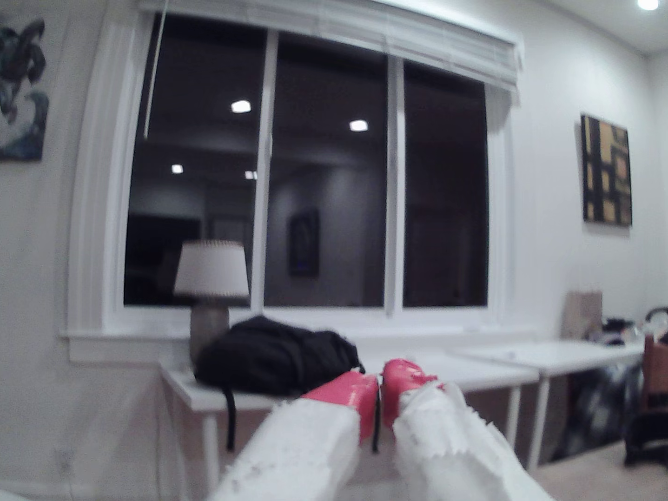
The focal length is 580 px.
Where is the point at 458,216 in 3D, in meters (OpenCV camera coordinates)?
(0.462, -0.128, 2.096)

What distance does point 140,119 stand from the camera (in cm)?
163.1

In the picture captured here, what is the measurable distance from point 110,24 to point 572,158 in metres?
1.90

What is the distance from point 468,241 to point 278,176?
0.77m

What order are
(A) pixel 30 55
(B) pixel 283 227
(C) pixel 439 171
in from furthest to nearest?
(C) pixel 439 171
(B) pixel 283 227
(A) pixel 30 55

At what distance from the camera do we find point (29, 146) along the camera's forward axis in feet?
4.75

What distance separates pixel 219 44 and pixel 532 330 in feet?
5.18

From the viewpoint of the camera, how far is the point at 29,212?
144.8cm

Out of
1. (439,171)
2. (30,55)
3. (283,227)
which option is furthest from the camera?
(439,171)

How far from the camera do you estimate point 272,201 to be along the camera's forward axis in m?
1.82

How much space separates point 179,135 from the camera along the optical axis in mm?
1691

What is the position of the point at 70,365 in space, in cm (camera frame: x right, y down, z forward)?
(-76.2, 32.9, 147.6)

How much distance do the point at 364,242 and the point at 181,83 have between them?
2.661ft

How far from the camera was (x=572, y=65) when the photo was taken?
2.31 metres

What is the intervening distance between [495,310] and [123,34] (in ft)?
5.36

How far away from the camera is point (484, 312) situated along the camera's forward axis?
6.831 feet

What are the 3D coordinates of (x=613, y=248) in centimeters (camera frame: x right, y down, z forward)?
(128.7, -1.4, 235.7)

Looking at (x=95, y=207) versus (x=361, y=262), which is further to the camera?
(x=361, y=262)

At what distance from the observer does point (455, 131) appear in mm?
2105

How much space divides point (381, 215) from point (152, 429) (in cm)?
104.6

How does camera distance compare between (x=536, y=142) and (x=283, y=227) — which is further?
(x=536, y=142)

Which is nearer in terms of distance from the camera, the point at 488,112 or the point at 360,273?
the point at 360,273

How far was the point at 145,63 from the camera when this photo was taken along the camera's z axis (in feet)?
5.30
